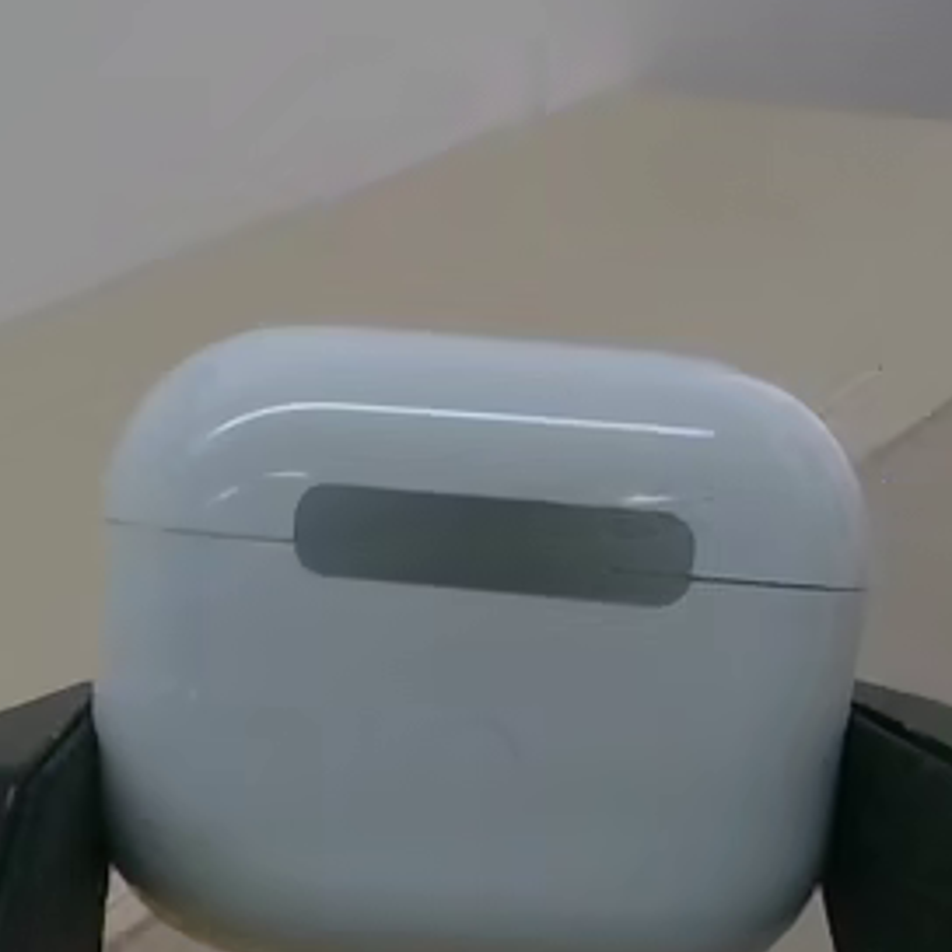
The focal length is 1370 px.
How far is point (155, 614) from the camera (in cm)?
8.7
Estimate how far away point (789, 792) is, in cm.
8.7
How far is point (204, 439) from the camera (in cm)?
8.6
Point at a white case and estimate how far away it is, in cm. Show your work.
Pixel: (474, 687)
Endpoints: (107, 628), (847, 690)
Size in pixels = √((847 − 107)² + (690 − 628)²) = 743 px
Real size ≈ 4.8 cm
Depth = focal length × real size ÷ size in pixels = 1370 × 4.8 ÷ 743 = 8.9 cm
